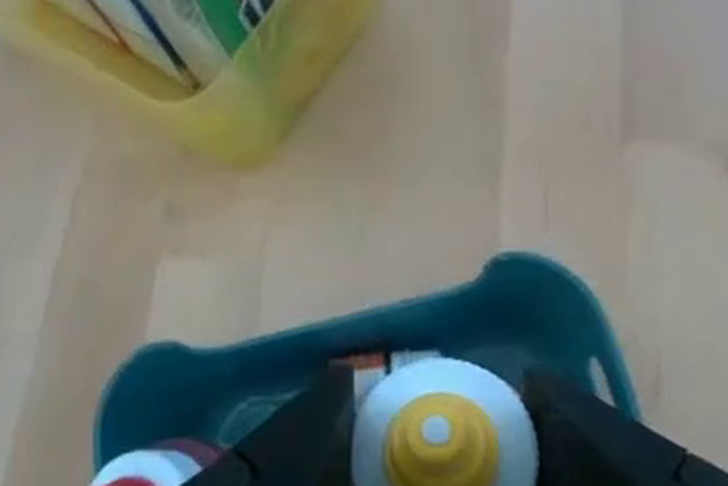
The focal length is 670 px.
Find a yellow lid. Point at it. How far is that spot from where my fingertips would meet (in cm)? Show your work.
Where the fingertips would meet: at (434, 397), depth: about 11.0 cm
Yellow lid: at (441, 441), depth: about 8.6 cm
Ahead = object depth - fingertip depth = 8.6 - 11.0 = -2.4 cm
Right of the fingertips: about -0.1 cm
Down from the fingertips: about 0.2 cm
Distance = sqrt(ahead^2 + right^2 + down^2) = sqrt((-2.4)^2 + (-0.1)^2 + 0.2^2) = 2.4 cm
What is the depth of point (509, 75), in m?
0.282
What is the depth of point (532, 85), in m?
0.278
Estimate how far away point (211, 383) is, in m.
0.232
